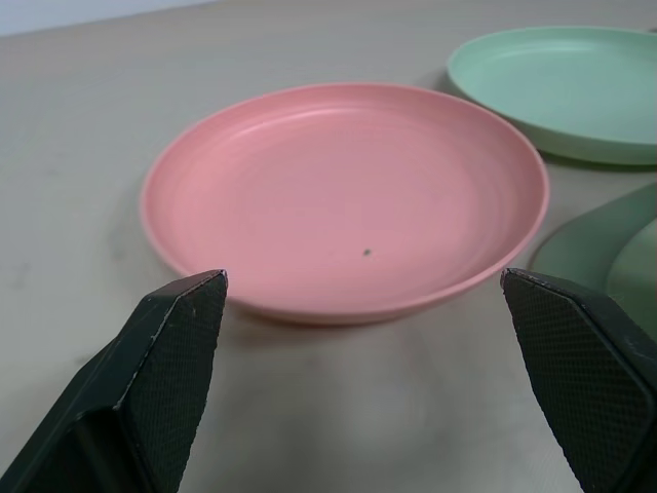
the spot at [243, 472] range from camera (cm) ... 11.8
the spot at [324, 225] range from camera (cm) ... 20.1
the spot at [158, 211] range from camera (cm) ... 19.5
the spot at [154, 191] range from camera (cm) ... 20.1
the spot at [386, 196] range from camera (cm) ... 21.5
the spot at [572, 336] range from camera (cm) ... 7.4
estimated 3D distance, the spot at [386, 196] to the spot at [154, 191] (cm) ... 11.8
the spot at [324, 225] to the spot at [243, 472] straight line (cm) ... 11.6
